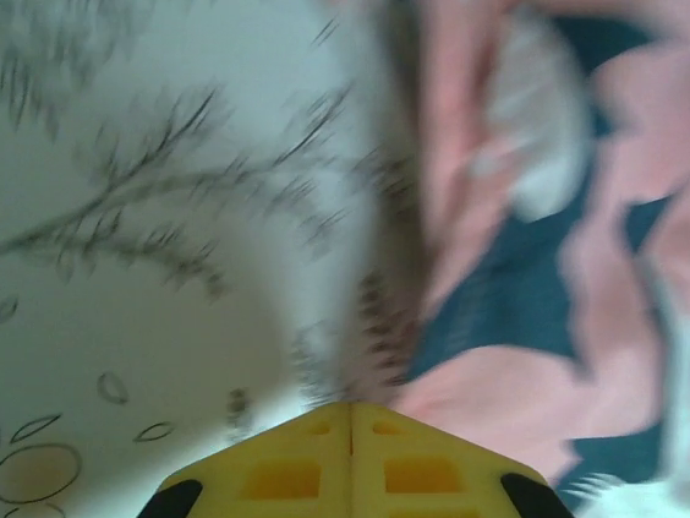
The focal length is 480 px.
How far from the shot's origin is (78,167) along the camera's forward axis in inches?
2.99

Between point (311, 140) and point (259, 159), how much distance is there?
0.011 meters

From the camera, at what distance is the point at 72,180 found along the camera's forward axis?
76mm

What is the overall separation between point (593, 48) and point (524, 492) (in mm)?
98

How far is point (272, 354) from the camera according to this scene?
99 mm

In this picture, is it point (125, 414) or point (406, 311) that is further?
point (406, 311)

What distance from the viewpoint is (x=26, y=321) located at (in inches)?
3.02

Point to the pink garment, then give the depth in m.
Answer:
(559, 262), 0.106 m

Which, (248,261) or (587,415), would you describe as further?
(587,415)

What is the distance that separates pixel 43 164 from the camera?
74mm

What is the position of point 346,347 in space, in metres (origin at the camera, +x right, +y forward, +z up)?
(0.000, 0.108, -0.020)

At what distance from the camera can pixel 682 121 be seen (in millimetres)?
130

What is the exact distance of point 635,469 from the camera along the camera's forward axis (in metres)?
0.139

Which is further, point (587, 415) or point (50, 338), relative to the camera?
point (587, 415)

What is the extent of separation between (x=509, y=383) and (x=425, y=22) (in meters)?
0.080

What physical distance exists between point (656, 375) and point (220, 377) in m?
0.118

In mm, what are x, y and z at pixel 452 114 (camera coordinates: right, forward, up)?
(22, 98, 30)

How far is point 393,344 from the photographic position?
0.376 ft
